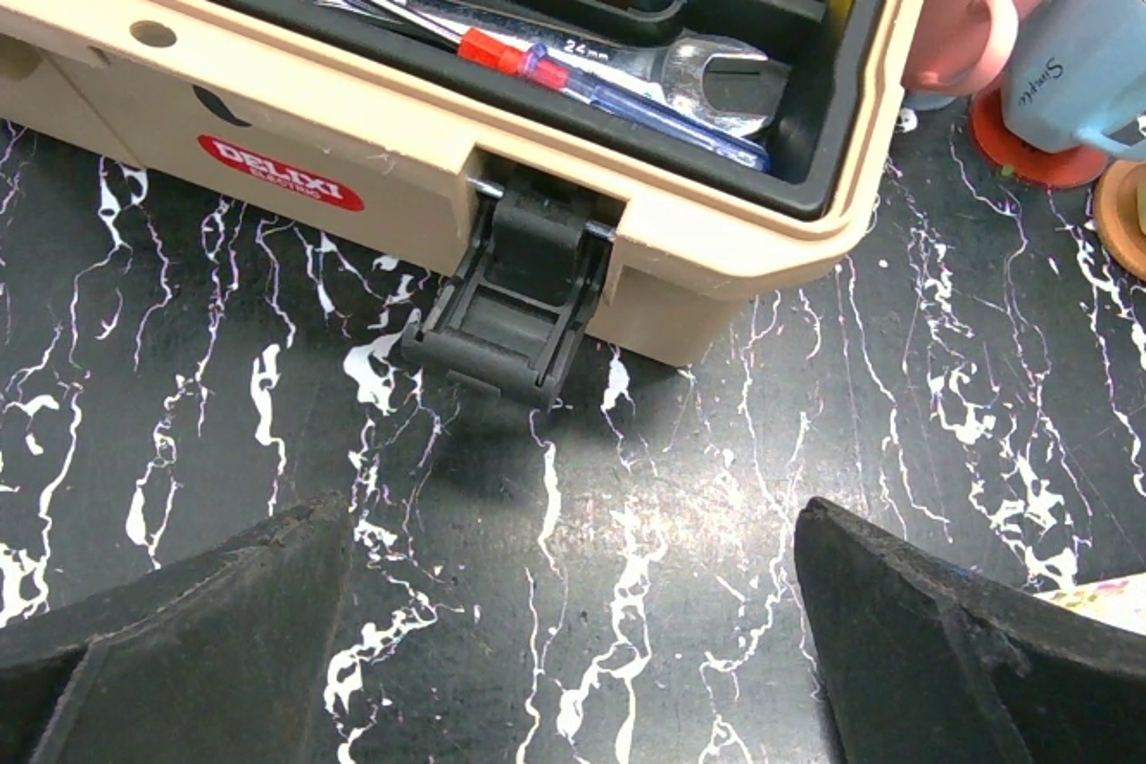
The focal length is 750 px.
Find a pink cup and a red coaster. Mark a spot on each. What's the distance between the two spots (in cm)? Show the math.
Pink cup: at (981, 38), depth ≈ 35.6 cm
Red coaster: at (1062, 171), depth ≈ 43.8 cm
Gap across the image ≈ 9.9 cm
Depth gap = 43.8 - 35.6 = 8.2 cm
Straight-line distance = √(gap across the image² + depth gap²) = √(9.9² + 8.2²) = 12.9 cm
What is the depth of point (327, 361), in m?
0.38
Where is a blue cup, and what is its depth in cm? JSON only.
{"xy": [1107, 52], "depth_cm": 36.0}
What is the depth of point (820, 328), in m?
0.41
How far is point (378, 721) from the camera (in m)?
0.34
